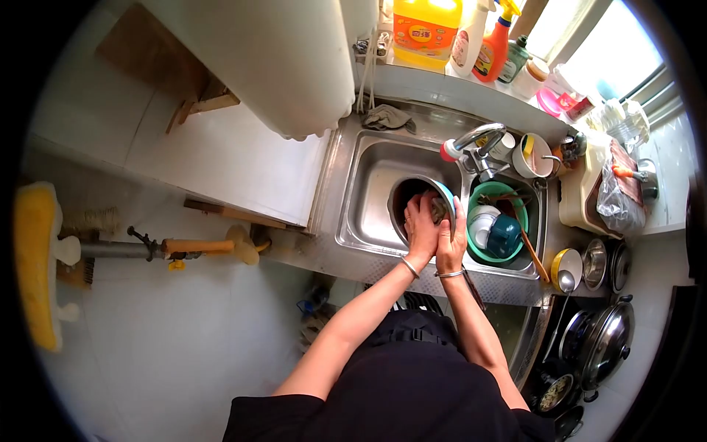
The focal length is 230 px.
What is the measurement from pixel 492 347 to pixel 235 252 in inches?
20.67

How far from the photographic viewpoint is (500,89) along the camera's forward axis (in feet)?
1.458

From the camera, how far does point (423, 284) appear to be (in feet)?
2.007

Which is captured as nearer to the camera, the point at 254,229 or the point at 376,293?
the point at 376,293

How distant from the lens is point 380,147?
0.711 meters

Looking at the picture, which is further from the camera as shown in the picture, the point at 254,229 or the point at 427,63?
the point at 254,229

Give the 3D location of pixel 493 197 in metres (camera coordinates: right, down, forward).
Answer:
(0.504, -0.108, 0.745)

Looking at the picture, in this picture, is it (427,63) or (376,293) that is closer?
(376,293)

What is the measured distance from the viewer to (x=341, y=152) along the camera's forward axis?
26.61 inches

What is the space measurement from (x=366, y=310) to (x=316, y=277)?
1047mm

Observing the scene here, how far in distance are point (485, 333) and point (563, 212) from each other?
57.9cm

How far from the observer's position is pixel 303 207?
1.802ft

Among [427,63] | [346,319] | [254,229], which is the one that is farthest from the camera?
[254,229]

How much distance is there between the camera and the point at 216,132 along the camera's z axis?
0.291 metres

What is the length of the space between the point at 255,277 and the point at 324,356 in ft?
1.496

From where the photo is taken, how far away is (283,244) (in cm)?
73.2

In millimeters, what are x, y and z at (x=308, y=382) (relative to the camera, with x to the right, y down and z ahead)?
(-66, 198, 233)

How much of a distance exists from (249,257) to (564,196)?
968mm

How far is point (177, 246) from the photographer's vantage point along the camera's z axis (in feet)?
0.840

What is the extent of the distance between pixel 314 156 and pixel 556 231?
82.4cm

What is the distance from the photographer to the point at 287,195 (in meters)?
0.492

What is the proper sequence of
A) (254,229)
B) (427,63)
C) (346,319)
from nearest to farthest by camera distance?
(346,319), (427,63), (254,229)

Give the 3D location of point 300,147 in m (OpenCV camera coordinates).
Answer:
(-0.143, -0.188, 0.502)
